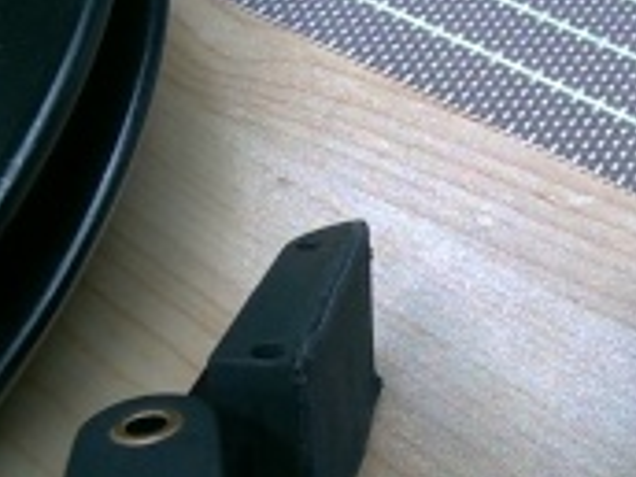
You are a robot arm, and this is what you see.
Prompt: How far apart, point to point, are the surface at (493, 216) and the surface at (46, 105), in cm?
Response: ~6.2 centimetres

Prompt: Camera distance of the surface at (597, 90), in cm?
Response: It's about 12.9 centimetres away.

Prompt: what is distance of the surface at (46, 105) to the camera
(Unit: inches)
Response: Around 3.7 inches.

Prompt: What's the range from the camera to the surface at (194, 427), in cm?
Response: Estimated at 6.7 centimetres.

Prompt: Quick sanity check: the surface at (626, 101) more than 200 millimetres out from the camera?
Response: nope

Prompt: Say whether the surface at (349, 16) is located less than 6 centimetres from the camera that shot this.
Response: nope

